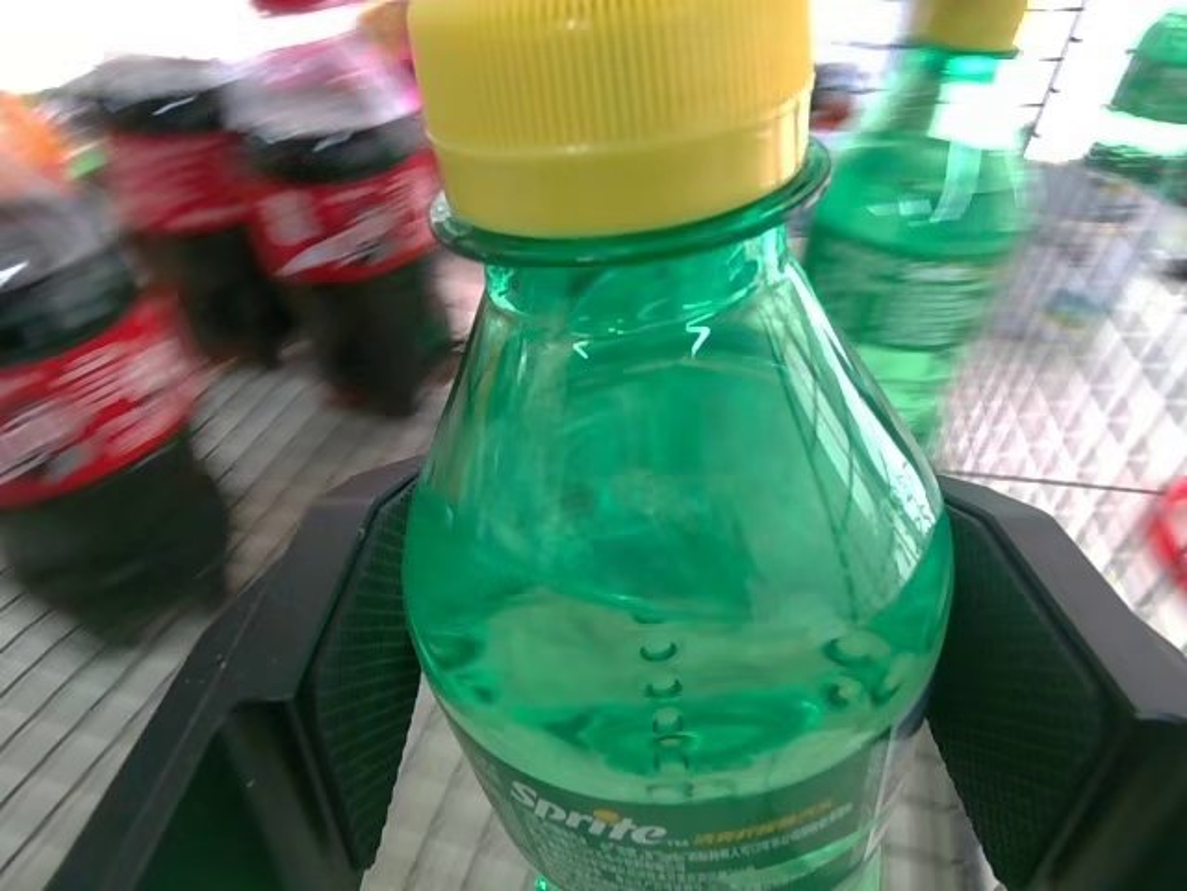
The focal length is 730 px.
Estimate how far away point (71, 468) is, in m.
0.174
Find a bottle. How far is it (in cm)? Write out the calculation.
Location: (670, 706)
Edges: (433, 445), (915, 445)
Size in the image = 915 − 433 = 482 px
Physical size ≈ 4.7 cm
Distance = focal length × physical size ÷ size in the image = 730 × 4.7 ÷ 482 = 7.1 cm
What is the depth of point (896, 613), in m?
0.066
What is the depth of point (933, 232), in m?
0.192
